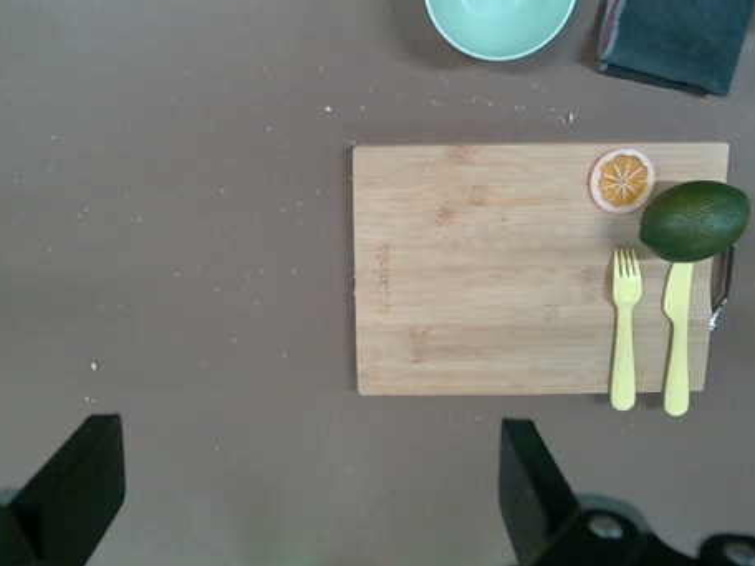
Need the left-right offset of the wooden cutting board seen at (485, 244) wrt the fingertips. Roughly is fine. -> 127 millimetres right
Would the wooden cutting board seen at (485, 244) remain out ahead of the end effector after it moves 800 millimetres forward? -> No
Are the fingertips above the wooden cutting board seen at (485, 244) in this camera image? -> No
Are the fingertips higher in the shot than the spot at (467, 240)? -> No
